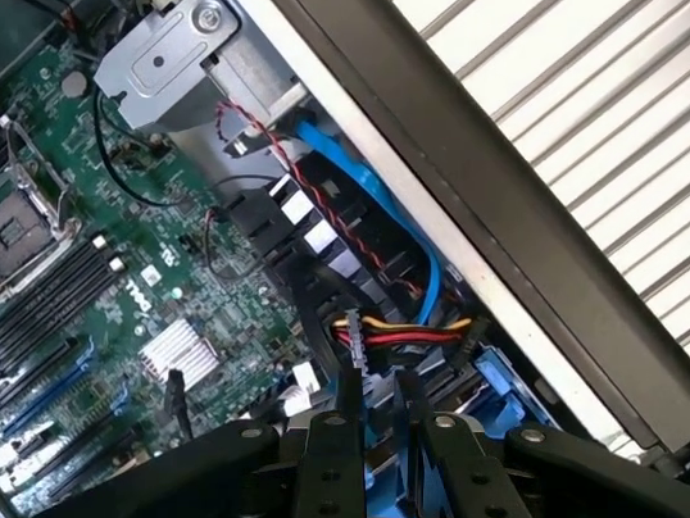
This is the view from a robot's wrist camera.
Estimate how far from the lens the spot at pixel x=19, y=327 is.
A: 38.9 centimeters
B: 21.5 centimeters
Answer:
A
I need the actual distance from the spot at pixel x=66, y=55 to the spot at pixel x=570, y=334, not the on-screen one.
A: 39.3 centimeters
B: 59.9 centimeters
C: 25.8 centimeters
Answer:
A
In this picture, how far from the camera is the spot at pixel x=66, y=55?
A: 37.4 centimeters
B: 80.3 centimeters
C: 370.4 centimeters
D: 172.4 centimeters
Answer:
A
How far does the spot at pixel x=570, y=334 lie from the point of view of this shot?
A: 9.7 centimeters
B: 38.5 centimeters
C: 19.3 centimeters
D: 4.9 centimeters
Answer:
C
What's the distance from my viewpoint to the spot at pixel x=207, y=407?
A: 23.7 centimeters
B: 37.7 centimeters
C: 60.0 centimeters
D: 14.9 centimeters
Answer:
B
